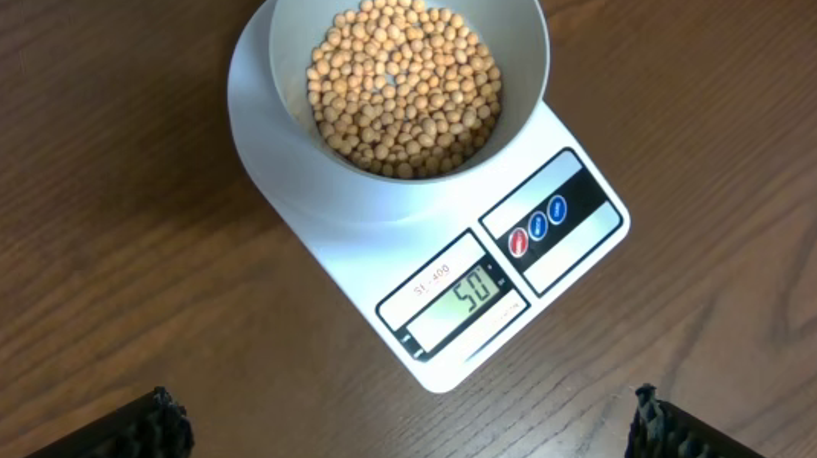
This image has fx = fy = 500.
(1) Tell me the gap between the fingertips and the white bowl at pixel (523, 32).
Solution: Roughly 193 mm
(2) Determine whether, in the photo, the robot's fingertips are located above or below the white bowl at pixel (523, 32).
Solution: Below
